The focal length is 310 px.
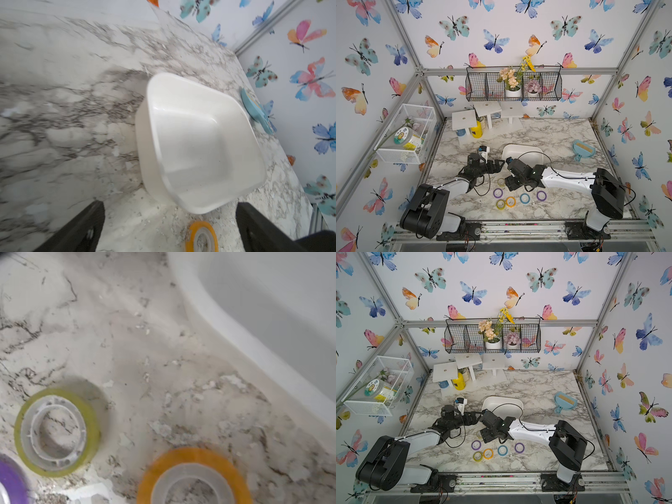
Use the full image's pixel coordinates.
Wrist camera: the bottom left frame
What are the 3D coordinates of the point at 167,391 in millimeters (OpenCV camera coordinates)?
(-2, 7, 168)

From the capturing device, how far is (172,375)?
0.170m

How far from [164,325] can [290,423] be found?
76mm

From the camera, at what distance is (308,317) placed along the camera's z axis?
0.171 meters

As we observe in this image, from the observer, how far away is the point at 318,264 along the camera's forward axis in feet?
0.573

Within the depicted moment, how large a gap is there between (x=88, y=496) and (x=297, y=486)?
104 mm

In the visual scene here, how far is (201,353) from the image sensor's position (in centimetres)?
17.1

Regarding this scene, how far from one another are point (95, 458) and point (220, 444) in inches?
2.57

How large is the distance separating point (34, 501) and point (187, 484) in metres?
0.084

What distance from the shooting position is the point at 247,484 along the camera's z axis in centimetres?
16.3

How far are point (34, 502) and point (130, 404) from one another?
0.245ft

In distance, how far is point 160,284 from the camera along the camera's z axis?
0.579ft

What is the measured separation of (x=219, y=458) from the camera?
6.19 inches

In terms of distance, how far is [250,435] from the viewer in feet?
0.546

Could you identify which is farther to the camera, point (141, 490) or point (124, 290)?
point (124, 290)

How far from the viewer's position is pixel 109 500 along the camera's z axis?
6.26 inches

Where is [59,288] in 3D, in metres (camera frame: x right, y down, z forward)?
(-0.062, -0.047, 0.175)

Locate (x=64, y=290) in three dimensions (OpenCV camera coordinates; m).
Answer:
(-0.060, -0.046, 0.175)

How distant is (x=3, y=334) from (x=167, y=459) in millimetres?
114
